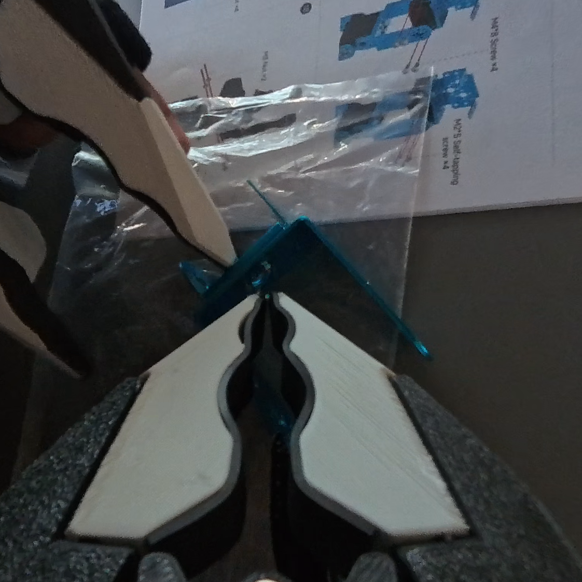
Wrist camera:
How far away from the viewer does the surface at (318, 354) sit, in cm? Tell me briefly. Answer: The camera is 10.2 centimeters from the surface at (318, 354).
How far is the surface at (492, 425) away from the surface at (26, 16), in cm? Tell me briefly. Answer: Approximately 18.4 centimeters.
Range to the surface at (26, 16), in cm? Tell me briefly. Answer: Roughly 12.3 centimeters.
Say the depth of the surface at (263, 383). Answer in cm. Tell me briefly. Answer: Looks like 16.4 centimeters.
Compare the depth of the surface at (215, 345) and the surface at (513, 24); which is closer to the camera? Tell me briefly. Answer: The surface at (215, 345) is closer.
